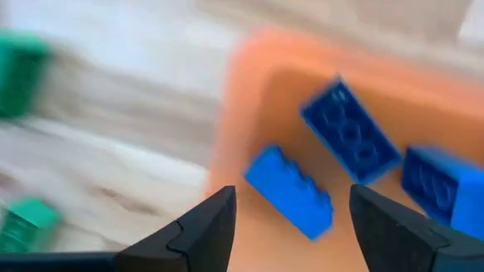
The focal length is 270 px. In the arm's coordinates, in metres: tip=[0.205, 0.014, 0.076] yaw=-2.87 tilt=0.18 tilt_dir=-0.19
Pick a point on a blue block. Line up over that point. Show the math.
Blue block: at (273, 174)
Spot straight below the gripper: (306, 140)
Offset right in the picture ≈ -0.018 m
Offset up in the picture ≈ -0.013 m
Picture right, in the arm's axes = (cos(yaw), sin(yaw)) = (cos(-2.87), sin(-2.87)) = (-0.963, -0.268)
Picture up, in the arm's axes = (-sin(yaw), cos(yaw)) = (0.268, -0.963)
Move = offset right × picture right + offset up × picture up = -0.018 × (-0.963, -0.268) + (-0.013) × (0.268, -0.963) = (0.014, 0.017) m
Target = tip + move = (0.205, 0.014) + (0.014, 0.017) = (0.219, 0.031) m
Length of the move = √(0.014² + 0.017²) = 0.022 m
Lined up already (within 0.02 m)? 0.022 ≥ 0.02, so no
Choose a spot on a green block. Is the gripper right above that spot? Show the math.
Green block: at (31, 220)
Spot straight below the gripper: (306, 140)
Offset right in the picture ≈ -0.218 m
Offset up in the picture ≈ -0.066 m
Picture right, in the arm's axes = (cos(yaw), sin(yaw)) = (cos(-2.87), sin(-2.87)) = (-0.963, -0.268)
Picture up, in the arm's axes = (-sin(yaw), cos(yaw)) = (0.268, -0.963)
Move = offset right × picture right + offset up × picture up = -0.218 × (-0.963, -0.268) + (-0.066) × (0.268, -0.963) = (0.192, 0.122) m
Target = tip + move = (0.205, 0.014) + (0.192, 0.122) = (0.397, 0.136) m
Length of the move = √(0.192² + 0.122²) = 0.227 m
Lined up (within 0.02 m)? 0.227 ≥ 0.02, so no
